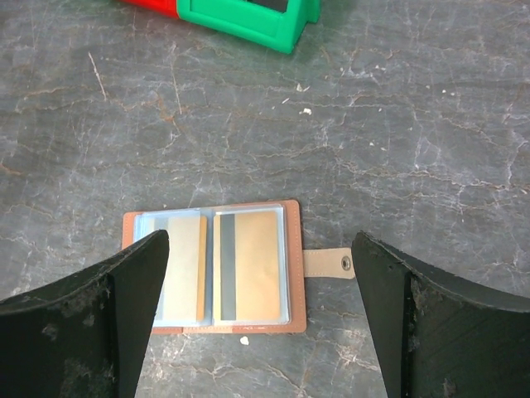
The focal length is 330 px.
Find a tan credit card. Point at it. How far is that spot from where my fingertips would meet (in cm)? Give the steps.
Where the fingertips would meet: at (258, 238), depth ≈ 14.9 cm
Tan credit card: at (247, 294), depth ≈ 25.7 cm
Forward = object depth - fingertip depth = 25.7 - 14.9 = 10.8 cm
Right of the fingertips ≈ -1.1 cm
Down from the fingertips ≈ 5.7 cm
Straight-line distance = √(forward² + right² + down²) = √(10.8² + (-1.1)² + 5.7²) = 12.3 cm
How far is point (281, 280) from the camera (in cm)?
25.5
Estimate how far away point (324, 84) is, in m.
0.298
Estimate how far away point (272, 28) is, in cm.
27.7
